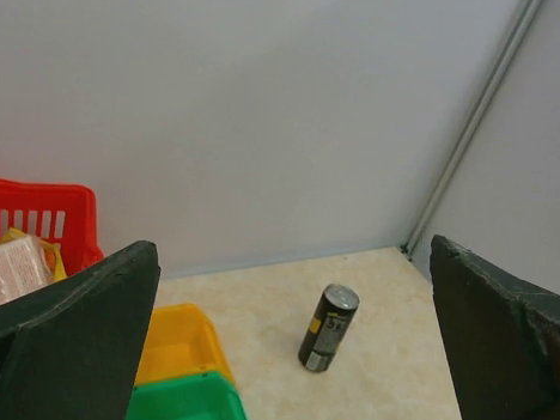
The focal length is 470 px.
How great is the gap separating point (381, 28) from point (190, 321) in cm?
55.7

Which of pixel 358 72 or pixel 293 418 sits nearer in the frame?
pixel 293 418

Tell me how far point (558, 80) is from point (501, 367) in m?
0.921

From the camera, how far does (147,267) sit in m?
0.140

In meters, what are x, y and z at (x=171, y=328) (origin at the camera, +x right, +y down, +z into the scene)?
(-0.162, 0.177, 0.710)

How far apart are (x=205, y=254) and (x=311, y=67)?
1.277 feet

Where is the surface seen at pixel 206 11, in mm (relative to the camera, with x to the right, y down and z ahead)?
(-98, -264, 611)

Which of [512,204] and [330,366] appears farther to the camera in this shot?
[512,204]

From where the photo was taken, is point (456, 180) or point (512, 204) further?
point (456, 180)

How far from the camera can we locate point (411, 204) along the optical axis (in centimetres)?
108.9

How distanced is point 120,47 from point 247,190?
1.090 ft

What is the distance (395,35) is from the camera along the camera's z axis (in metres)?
0.774

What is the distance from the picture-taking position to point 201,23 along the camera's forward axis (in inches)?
24.32

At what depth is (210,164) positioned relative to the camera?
0.764m

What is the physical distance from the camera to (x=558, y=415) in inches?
3.00

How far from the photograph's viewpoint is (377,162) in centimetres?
94.7

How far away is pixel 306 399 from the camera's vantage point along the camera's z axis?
72.0 centimetres

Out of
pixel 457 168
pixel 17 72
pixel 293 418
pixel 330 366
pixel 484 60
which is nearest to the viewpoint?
pixel 17 72

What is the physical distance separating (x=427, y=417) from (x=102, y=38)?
0.729 meters

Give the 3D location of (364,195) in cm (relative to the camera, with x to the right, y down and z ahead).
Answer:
(17.9, -3.1, 99.0)

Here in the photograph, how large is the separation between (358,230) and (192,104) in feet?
1.698

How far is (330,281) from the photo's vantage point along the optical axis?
963 millimetres

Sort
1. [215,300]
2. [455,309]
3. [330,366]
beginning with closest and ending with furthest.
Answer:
[455,309]
[330,366]
[215,300]
